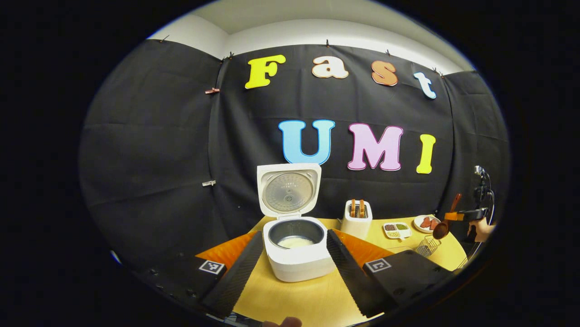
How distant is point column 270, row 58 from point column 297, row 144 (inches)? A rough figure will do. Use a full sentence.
The distance separating point column 297, row 144 and point column 270, row 58 is roughly 29 inches.
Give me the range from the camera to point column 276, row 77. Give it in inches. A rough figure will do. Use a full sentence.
Along the camera's viewing axis, point column 276, row 77 is 31 inches out.
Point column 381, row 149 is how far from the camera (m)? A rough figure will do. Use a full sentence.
The distance between the lens and point column 381, row 149 is 0.73 metres.
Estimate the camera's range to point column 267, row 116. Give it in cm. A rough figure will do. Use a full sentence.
The depth of point column 267, row 116 is 83 centimetres.
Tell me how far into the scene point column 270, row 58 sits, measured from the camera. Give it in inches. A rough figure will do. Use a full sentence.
The depth of point column 270, row 58 is 30 inches.
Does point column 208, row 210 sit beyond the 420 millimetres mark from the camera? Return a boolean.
true
